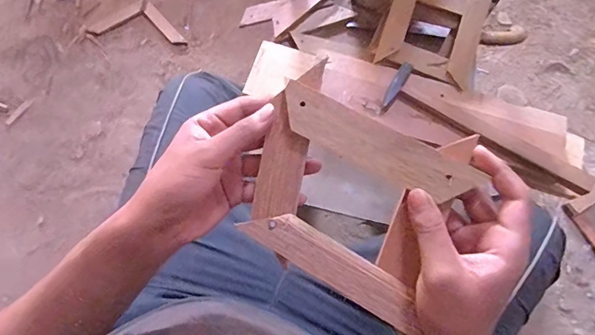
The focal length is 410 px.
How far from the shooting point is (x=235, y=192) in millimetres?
344

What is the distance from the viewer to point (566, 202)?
1.13 metres

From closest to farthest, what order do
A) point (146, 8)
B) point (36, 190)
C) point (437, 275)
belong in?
point (437, 275) → point (36, 190) → point (146, 8)

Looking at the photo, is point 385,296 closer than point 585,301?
Yes

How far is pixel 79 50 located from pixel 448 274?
125.5 cm

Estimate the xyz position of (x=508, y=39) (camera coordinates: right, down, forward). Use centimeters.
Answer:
(38.7, -23.6, 74.3)

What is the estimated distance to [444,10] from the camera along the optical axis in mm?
671

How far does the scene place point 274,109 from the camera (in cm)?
31.6

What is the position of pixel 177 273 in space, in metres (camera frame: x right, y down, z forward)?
(-0.139, 0.122, 0.474)

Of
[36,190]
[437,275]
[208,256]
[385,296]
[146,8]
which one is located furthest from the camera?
[146,8]

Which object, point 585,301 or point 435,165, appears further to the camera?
point 585,301

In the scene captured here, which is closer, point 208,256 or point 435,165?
point 435,165

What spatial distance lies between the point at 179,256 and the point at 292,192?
21.9 cm

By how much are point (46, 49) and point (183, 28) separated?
41.4cm

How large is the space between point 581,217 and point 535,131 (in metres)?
0.67

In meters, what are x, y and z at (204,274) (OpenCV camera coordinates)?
(-0.109, 0.124, 0.482)

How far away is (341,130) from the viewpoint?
0.31 metres

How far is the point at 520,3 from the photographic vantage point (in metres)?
1.25

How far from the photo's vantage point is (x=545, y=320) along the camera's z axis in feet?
3.55

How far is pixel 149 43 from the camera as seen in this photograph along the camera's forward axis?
1175 millimetres

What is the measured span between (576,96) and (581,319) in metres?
0.63

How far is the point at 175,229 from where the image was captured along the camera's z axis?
30.9 cm

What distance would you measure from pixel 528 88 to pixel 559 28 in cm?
24.9
